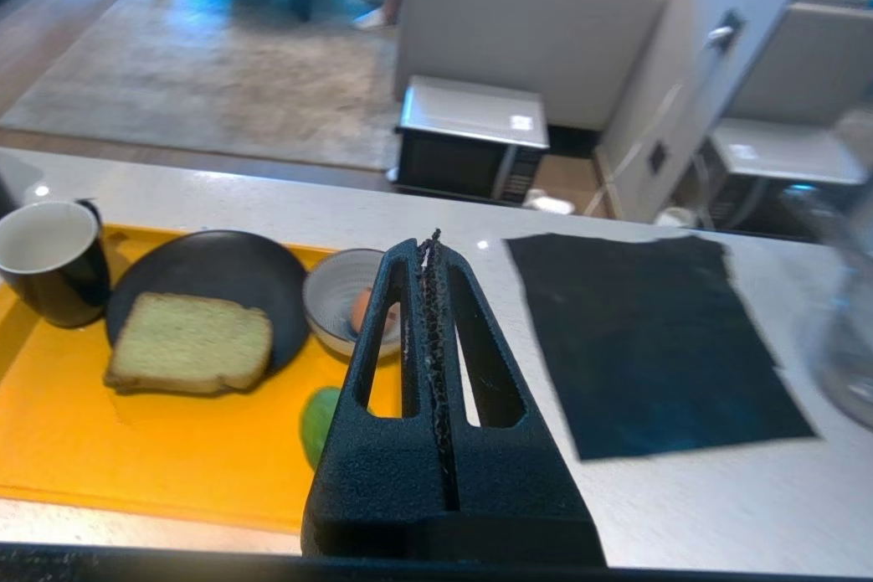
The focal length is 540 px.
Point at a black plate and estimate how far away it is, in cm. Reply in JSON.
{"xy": [223, 265], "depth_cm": 57.4}
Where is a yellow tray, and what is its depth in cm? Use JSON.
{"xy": [38, 436], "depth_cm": 45.3}
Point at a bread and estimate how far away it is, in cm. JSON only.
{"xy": [194, 344], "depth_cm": 48.4}
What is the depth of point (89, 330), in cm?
52.3
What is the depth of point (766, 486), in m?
0.475
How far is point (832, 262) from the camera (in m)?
0.677
